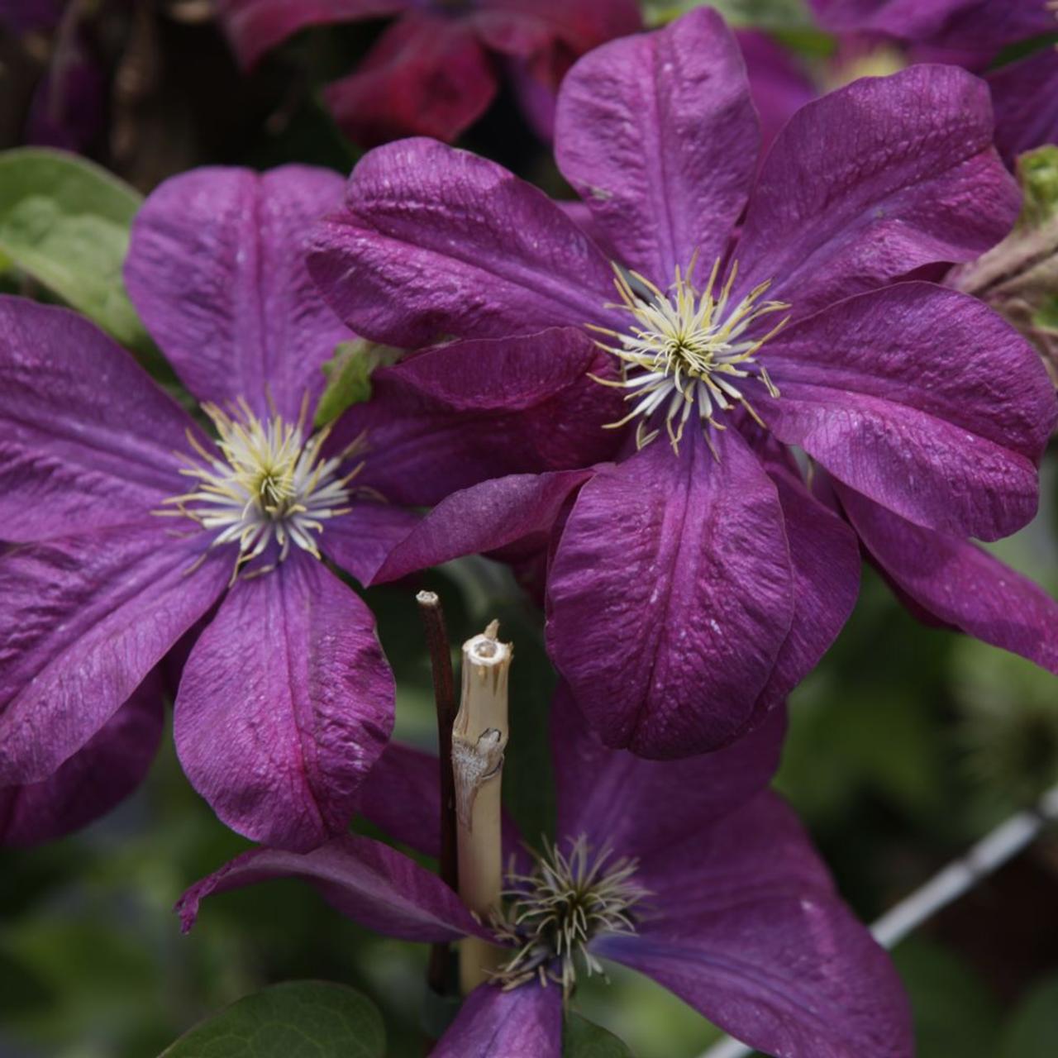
To pick up the magenta petal at (671, 597), how wide is it across?
Answer: 38 millimetres
Jaw opening for the bamboo cane stake at (480, 789)?
Answer: 7 millimetres
What's the actual width across the flower center at (264, 484)?
Answer: 31 millimetres
How much distance separates the camera from the magenta petal at (671, 597)?
Answer: 338 millimetres
